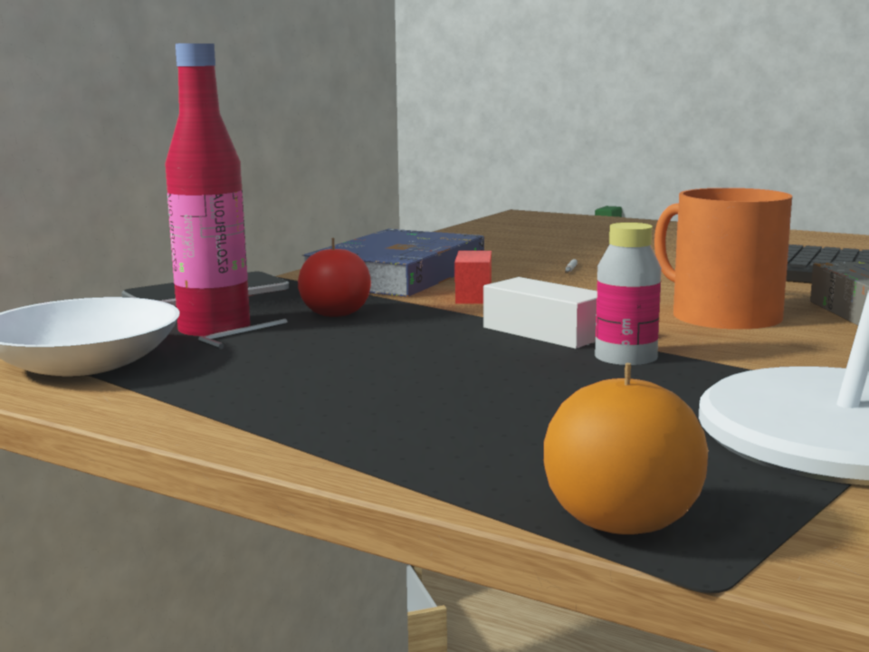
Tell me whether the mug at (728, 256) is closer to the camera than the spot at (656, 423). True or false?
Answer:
false
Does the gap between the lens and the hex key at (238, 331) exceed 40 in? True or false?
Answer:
false
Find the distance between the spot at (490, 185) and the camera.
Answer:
Somewhere near 127.7 in.
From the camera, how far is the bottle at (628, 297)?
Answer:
Somewhere near 28.8 in.
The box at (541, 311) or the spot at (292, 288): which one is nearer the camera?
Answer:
It looks like the box at (541, 311) is nearer.
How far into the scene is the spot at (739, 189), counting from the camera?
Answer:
It's roughly 35.3 in from the lens.
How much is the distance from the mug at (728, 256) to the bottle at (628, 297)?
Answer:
About 5.6 in.
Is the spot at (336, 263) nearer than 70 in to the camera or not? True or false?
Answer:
true
